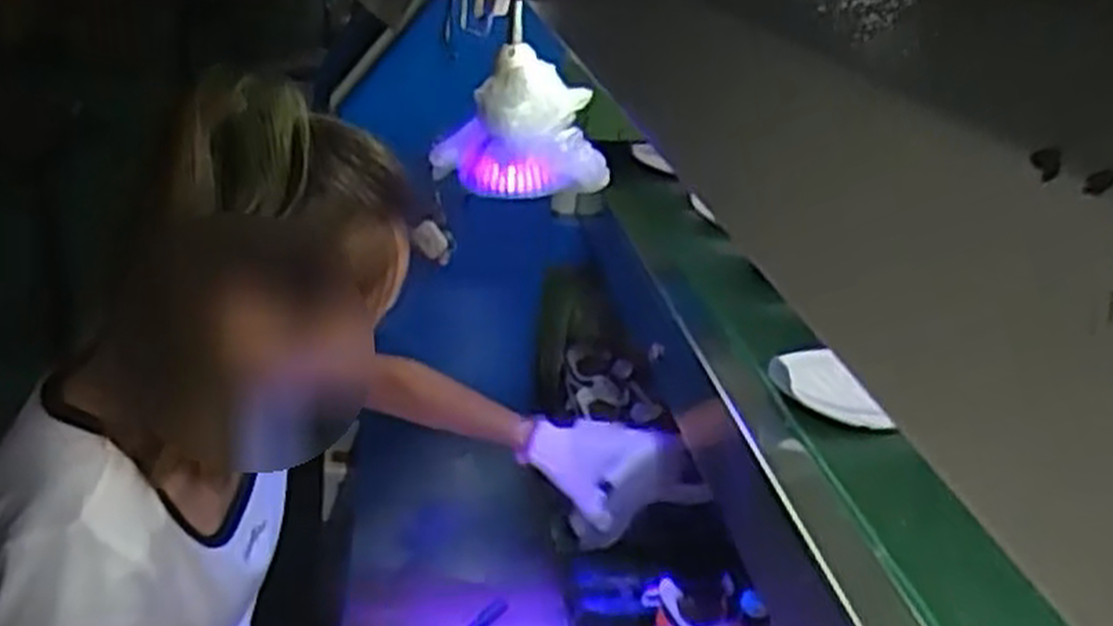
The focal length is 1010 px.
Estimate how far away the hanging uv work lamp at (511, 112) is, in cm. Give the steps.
Edges: (518, 0), (518, 199)
Real size ≈ 16.7 cm
Apparent size = 199 - 0 = 199 px
Distance from the camera = focal length · real size / apparent size = 1010 · 16.7 / 199 = 84.8 cm
